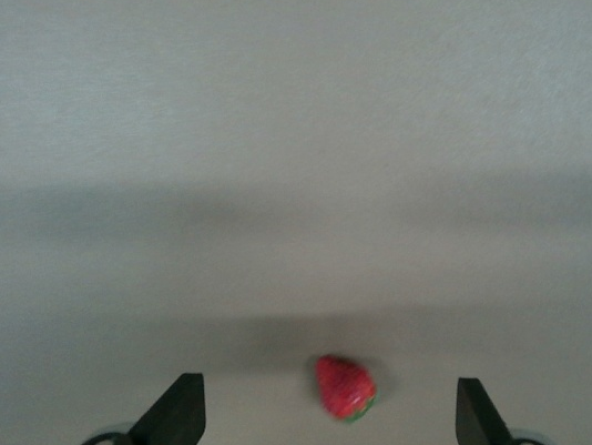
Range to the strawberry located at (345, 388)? Looks like 23.0 centimeters.
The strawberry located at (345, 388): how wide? Looks like 3.0 centimeters.
